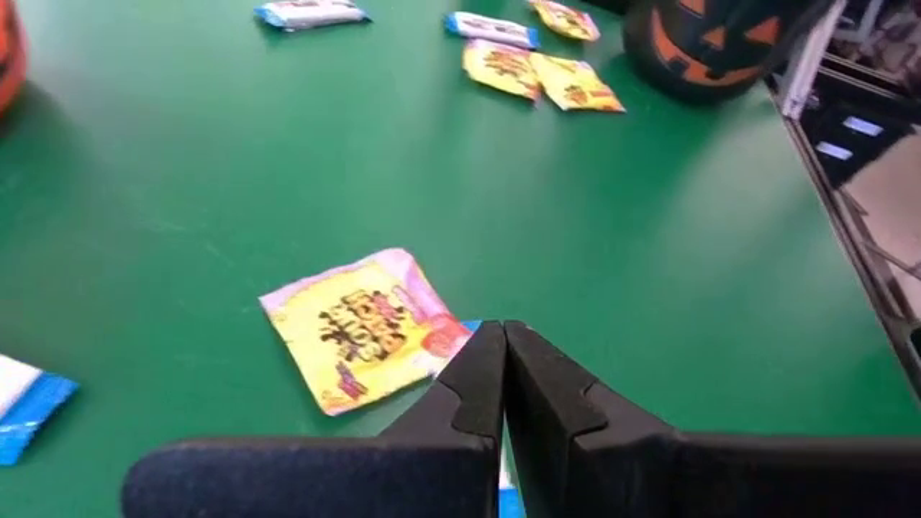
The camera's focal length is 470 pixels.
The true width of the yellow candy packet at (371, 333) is 76 millimetres.
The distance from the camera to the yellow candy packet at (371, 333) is 223 millimetres.
